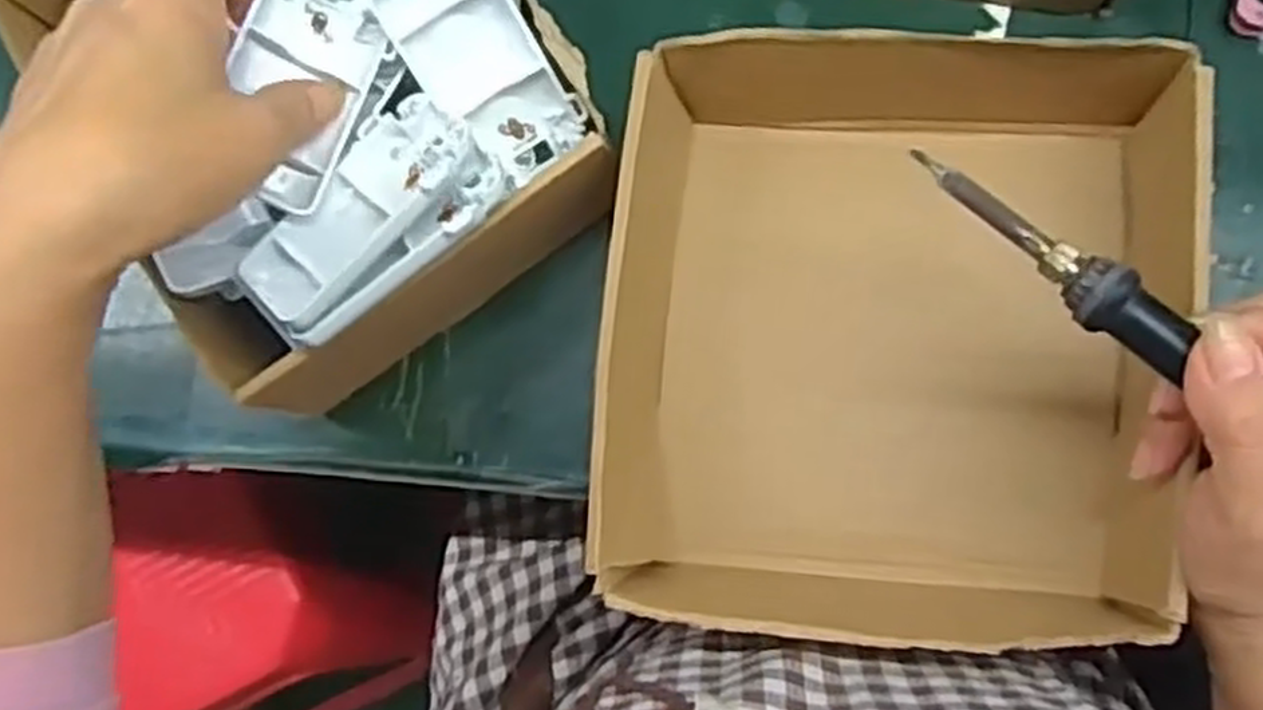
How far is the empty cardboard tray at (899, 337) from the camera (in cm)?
40.2
